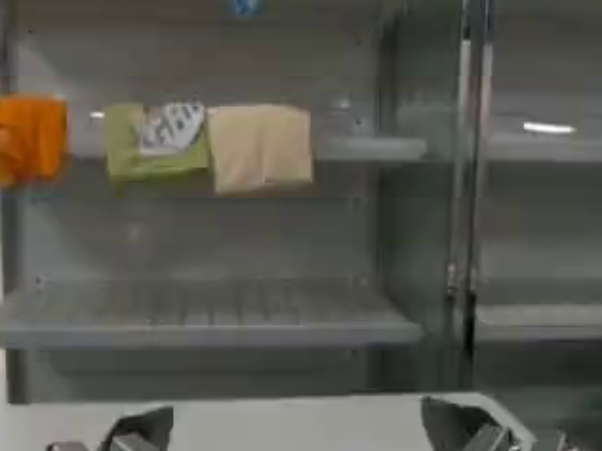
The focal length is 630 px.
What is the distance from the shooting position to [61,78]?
61.03 inches

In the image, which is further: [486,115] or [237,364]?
[237,364]

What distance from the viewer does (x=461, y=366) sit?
3.900 ft

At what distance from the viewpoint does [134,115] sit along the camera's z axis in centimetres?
119.1

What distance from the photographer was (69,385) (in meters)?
1.547

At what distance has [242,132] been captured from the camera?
120.7 centimetres

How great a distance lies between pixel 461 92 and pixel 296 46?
0.597 m

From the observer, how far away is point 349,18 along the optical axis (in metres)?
1.586

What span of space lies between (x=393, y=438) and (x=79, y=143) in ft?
2.803

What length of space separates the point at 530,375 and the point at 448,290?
0.683 metres

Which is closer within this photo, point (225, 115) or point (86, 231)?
point (225, 115)

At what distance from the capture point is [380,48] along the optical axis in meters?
1.618

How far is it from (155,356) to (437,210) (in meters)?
0.794

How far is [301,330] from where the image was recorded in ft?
4.066

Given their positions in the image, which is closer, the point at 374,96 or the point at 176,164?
the point at 176,164

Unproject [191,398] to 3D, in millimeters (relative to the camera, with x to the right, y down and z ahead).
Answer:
(-281, 443, 1578)

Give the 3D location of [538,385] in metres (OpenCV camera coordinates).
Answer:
(0.649, 0.437, 1.701)

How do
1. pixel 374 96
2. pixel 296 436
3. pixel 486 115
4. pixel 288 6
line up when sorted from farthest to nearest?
pixel 374 96 > pixel 288 6 > pixel 486 115 > pixel 296 436

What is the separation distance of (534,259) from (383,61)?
0.652 m

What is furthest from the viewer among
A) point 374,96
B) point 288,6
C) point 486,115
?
point 374,96

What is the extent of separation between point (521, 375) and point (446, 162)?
0.791m

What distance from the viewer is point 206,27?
1583 millimetres

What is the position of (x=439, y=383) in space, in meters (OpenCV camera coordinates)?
(0.268, 0.306, 1.205)
